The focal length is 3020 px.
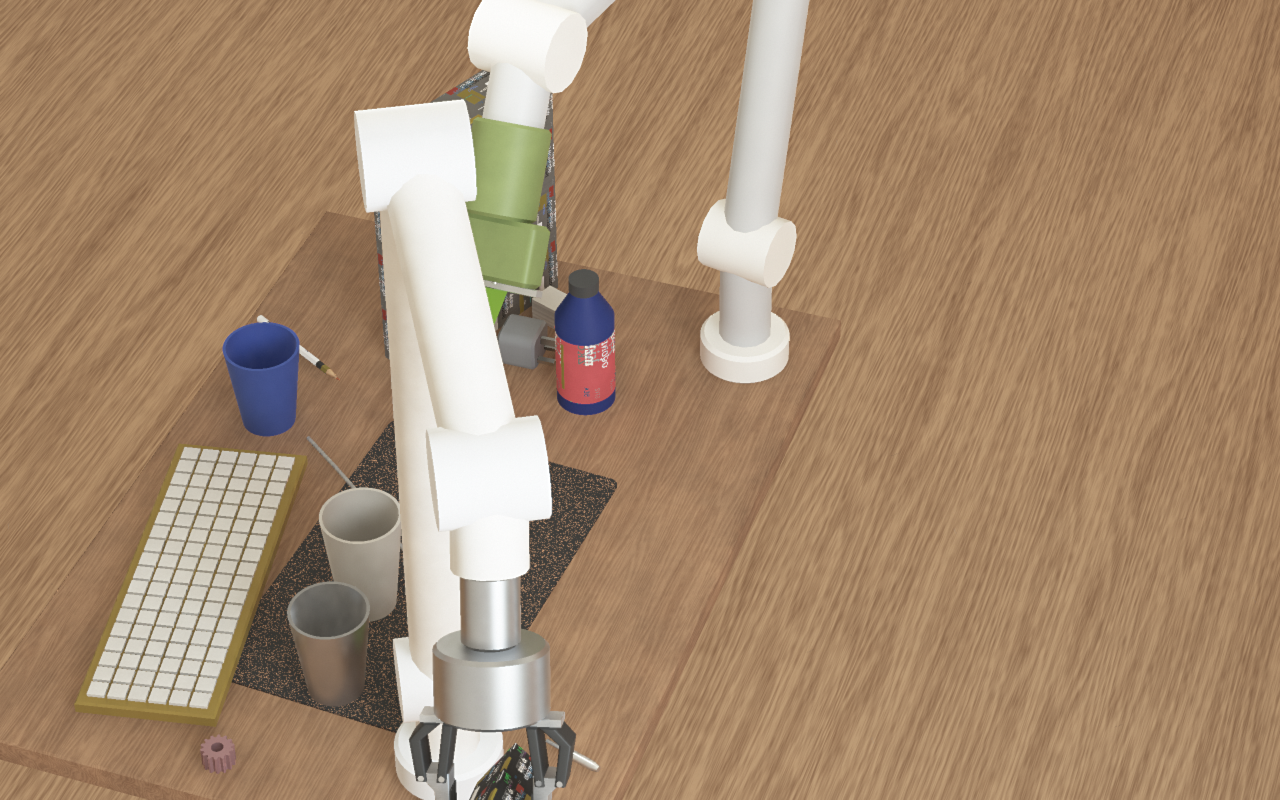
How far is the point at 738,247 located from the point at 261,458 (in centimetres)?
51.1

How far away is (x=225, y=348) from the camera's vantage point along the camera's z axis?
296.7 centimetres

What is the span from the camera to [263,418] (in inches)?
117.77

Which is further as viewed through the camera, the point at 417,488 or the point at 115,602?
the point at 115,602

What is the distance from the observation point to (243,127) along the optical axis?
4.67 metres

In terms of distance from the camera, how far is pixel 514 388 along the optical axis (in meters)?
3.06

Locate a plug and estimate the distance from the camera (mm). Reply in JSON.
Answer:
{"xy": [525, 342], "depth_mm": 3062}

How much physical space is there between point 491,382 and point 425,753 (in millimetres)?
279

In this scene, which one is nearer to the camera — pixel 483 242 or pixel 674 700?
pixel 483 242

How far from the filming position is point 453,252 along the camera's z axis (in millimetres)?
2129

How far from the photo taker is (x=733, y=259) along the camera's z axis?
9.772 feet

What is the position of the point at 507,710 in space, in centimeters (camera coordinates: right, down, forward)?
(-9.3, 21.8, 212.5)

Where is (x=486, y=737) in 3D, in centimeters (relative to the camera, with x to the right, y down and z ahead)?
(-13.4, 29.6, 264.8)

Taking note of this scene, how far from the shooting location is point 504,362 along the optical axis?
3.09 meters

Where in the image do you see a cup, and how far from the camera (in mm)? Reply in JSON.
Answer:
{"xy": [364, 544], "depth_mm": 2729}

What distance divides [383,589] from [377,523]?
0.06 m

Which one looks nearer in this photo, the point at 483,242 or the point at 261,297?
the point at 483,242

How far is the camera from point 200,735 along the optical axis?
8.866 feet

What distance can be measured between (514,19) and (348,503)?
528 mm
